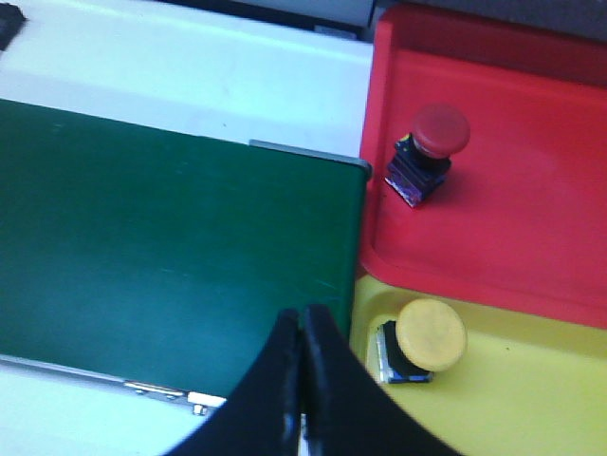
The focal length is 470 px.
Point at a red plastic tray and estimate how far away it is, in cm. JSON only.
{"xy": [510, 237], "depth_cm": 35.5}
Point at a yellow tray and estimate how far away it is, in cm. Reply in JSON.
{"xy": [525, 391], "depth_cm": 31.0}
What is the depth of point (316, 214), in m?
0.281
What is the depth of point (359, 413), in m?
0.070
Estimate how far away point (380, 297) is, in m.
0.307
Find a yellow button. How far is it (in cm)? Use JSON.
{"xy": [431, 330], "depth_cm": 24.8}
